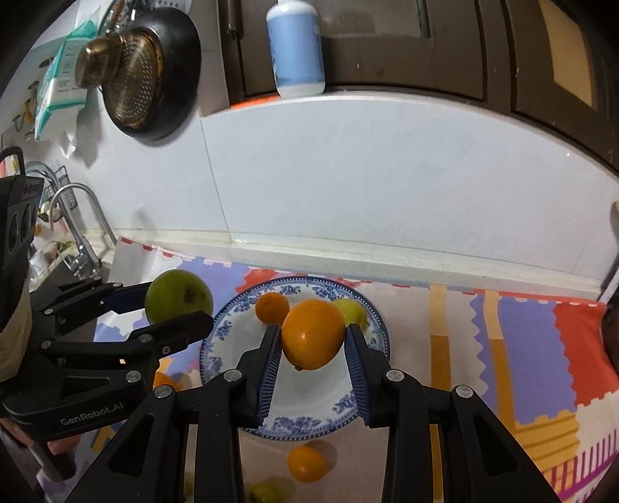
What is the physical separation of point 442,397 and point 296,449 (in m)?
0.15

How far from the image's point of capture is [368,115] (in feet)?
0.66

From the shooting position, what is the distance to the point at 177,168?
0.30 meters

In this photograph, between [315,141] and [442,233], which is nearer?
[315,141]

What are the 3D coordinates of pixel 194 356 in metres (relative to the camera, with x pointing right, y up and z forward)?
(-0.147, -0.112, 0.255)

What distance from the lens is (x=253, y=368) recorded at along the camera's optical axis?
0.08 metres

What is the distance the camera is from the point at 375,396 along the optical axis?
6.6 cm

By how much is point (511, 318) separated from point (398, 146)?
0.27m

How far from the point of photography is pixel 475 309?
0.27 m

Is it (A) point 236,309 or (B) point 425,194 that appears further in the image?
(A) point 236,309

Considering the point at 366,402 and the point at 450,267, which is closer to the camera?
the point at 366,402

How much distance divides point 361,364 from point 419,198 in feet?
0.73

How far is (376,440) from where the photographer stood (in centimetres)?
17.0

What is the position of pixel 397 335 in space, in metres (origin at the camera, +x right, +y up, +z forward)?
(0.098, -0.081, 0.258)

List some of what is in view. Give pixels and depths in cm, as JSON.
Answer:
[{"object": "plate", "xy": [247, 309], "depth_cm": 30.0}, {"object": "counter", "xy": [457, 348], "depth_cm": 23.2}]

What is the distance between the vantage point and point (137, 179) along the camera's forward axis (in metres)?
0.34

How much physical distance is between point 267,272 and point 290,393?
18.8cm

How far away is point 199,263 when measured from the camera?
1.268 feet
